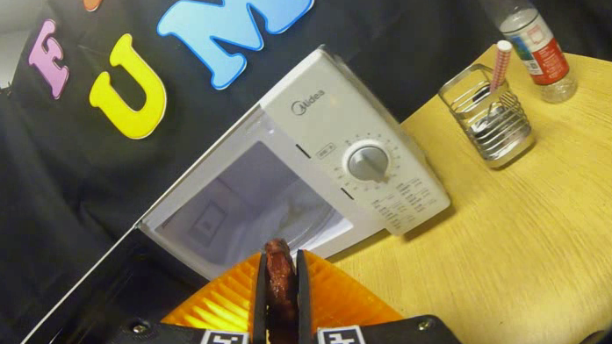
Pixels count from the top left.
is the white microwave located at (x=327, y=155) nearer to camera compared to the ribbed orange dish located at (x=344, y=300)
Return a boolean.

false

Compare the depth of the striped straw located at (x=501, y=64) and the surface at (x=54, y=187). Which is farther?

the surface at (x=54, y=187)

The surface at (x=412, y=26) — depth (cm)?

about 55.6 centimetres

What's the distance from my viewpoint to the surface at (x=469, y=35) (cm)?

about 53.9 centimetres

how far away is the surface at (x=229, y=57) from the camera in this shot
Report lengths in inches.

about 25.8 inches

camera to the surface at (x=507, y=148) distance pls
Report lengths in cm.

about 27.2 centimetres

